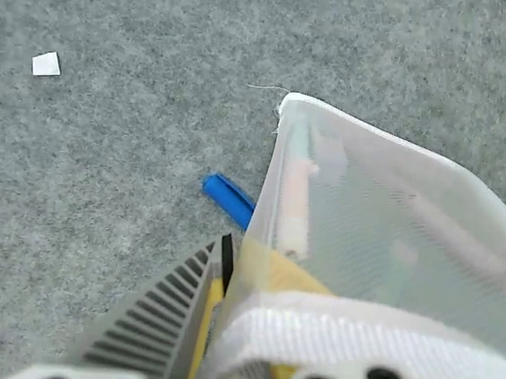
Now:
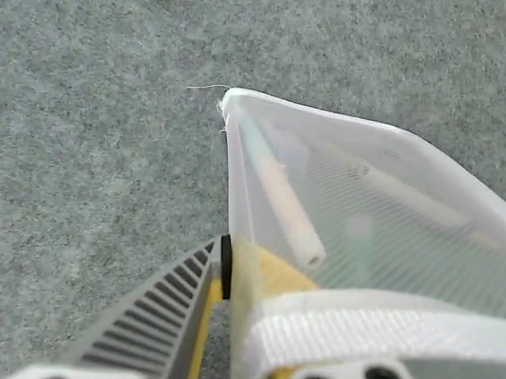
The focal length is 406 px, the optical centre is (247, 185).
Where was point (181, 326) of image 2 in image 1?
on the gripper
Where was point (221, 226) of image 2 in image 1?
hidden
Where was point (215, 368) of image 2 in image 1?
hidden
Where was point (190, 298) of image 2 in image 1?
on the gripper
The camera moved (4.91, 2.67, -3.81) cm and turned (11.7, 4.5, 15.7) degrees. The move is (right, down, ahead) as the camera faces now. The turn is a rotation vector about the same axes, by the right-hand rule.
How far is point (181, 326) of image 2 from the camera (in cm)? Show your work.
Match in image 1: it moves with the camera, so can't triangulate
Estimated depth: about 9.2 cm
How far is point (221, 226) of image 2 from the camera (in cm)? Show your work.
Match in image 1: hidden, so can't triangulate
Estimated depth: about 27.7 cm
